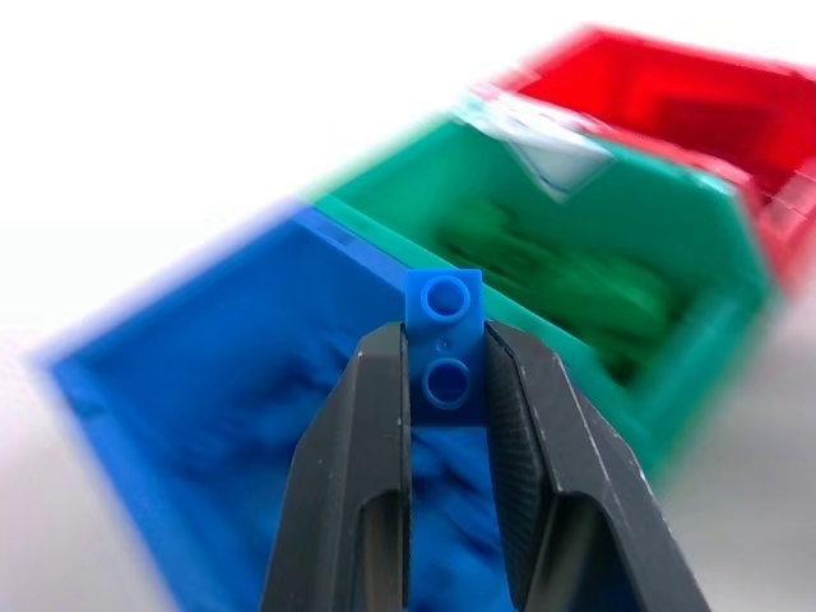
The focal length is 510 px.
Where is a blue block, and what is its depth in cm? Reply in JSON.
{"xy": [443, 298], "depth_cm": 9.2}
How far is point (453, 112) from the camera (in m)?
0.28
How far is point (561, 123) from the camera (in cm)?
26.2
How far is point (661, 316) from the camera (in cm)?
22.3
